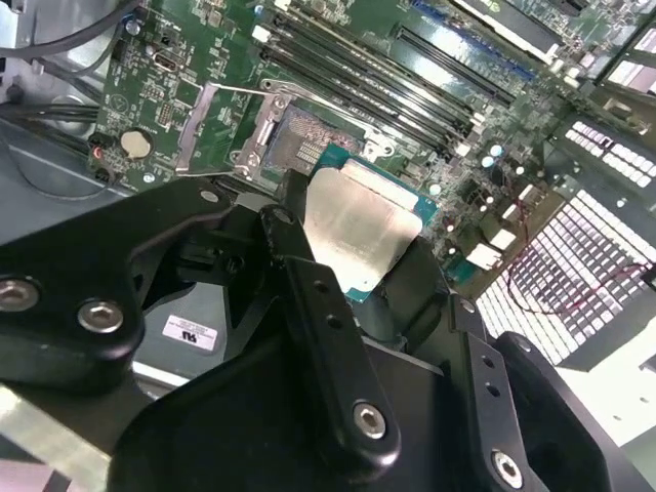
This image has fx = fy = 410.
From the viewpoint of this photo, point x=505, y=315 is 28.2 cm away.
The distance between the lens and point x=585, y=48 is 25.4 cm.
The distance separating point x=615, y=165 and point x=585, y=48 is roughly 8.6 cm.
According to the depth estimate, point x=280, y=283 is 9.0 cm from the camera.
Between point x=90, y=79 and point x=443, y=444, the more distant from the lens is point x=90, y=79.
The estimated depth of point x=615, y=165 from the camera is 22.4 cm.
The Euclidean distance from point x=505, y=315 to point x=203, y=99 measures 23.9 cm.
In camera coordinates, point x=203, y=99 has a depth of 22.1 cm.
